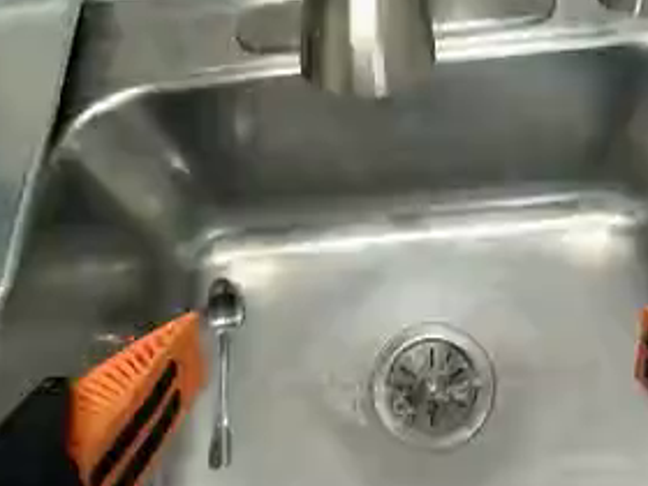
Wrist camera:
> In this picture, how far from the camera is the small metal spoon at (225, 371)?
56.7cm
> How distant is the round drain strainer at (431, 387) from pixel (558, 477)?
13.3cm
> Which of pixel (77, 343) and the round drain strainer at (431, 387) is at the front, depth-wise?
pixel (77, 343)
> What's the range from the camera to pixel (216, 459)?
53.7cm
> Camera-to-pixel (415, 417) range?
51.9cm
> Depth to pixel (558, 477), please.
47.0cm
